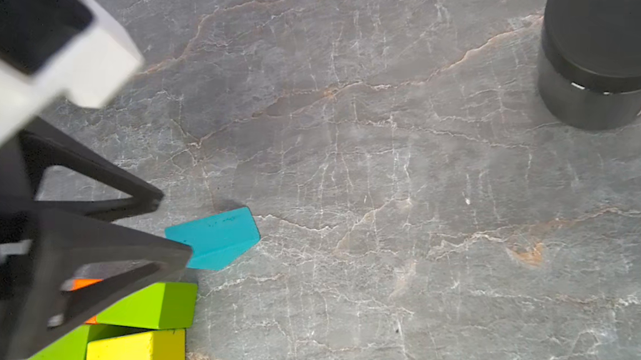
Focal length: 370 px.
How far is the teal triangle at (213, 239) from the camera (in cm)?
21.5
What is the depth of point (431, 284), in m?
0.235
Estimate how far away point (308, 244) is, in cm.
26.8
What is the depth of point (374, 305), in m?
0.243
